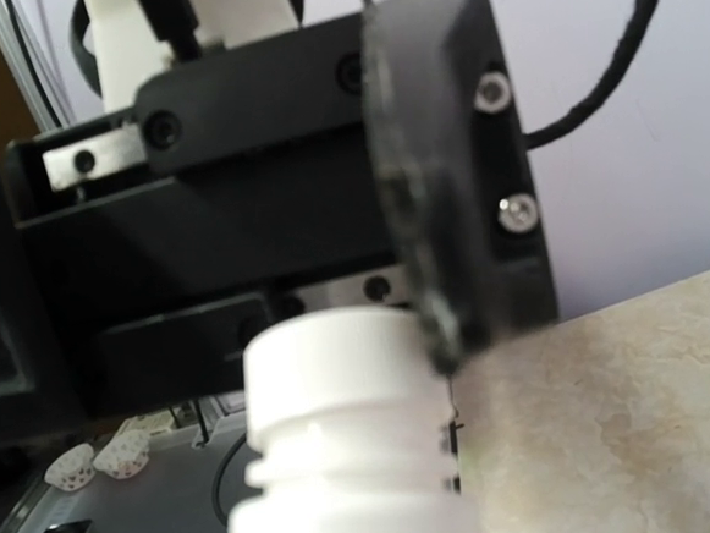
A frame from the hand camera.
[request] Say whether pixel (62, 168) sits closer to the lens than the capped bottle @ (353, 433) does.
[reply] no
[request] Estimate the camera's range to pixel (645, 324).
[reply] roughly 0.570 m
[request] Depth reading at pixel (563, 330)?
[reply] roughly 0.623 m
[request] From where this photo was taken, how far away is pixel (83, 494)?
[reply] roughly 0.702 m
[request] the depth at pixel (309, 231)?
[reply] roughly 0.120 m
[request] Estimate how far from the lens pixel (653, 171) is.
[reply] roughly 0.620 m
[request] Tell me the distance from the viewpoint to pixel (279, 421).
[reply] roughly 0.073 m
